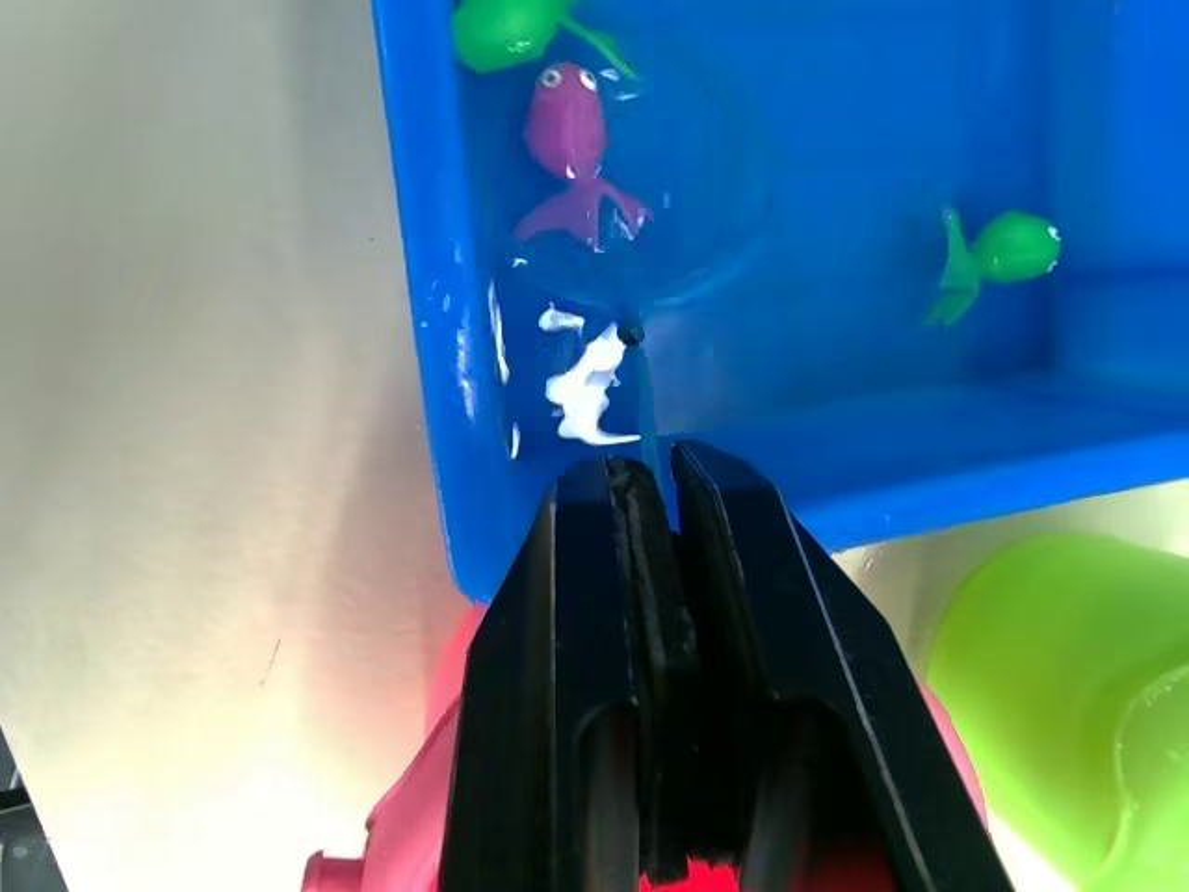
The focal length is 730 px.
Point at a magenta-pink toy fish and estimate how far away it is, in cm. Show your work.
Position in the image: (567, 129)
Edges: (580, 241), (596, 81)
Size in pixels = sqrt((596 - 580)^2 + (241 - 81)^2) = 161 px
Actual size ≈ 3.4 cm
Distance from the camera = focal length * actual size / size in pixels = 730 * 3.4 / 161 = 15.4 cm
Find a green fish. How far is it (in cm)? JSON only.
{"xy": [1017, 249], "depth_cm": 18.6}
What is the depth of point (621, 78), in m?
0.16
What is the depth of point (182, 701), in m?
0.18
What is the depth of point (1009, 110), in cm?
19.0
